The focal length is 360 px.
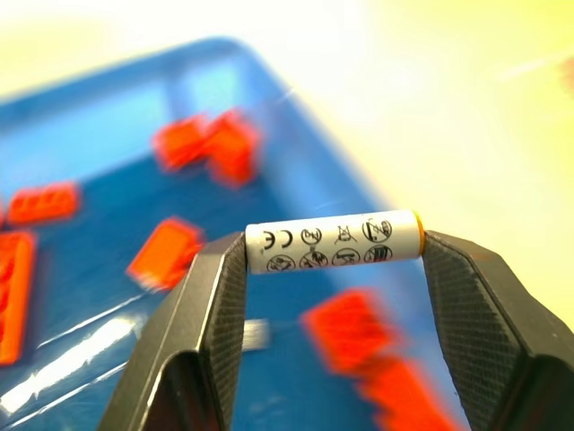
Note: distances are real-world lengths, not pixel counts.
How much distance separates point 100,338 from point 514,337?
6.85 inches

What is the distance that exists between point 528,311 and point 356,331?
0.093m

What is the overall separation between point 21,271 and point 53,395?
0.211 ft

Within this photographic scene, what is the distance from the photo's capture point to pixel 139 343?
6.3cm

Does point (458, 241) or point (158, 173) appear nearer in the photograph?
point (458, 241)

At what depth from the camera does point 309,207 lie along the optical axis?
194 mm

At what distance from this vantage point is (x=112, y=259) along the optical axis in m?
0.189

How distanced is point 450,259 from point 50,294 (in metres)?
0.188

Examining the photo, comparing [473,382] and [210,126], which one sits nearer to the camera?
[473,382]

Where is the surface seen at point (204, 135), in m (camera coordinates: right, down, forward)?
(-0.045, -0.047, 0.206)

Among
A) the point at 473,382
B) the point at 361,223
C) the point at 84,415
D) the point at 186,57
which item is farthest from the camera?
the point at 186,57

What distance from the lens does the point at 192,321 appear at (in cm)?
6.4

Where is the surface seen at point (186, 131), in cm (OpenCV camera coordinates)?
(-5.7, -4.9, 20.8)

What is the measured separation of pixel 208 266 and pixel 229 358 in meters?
0.019

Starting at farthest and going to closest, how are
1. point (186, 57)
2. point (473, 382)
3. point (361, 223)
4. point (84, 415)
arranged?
point (186, 57), point (84, 415), point (361, 223), point (473, 382)

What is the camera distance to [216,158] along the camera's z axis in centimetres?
20.7

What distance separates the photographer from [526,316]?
0.062 metres

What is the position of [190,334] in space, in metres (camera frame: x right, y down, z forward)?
(-0.016, 0.021, 0.062)

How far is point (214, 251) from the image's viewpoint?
0.083m

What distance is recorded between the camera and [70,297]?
0.586 feet

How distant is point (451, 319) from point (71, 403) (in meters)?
0.166

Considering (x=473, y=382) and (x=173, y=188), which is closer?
(x=473, y=382)

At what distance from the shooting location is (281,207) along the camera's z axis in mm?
197
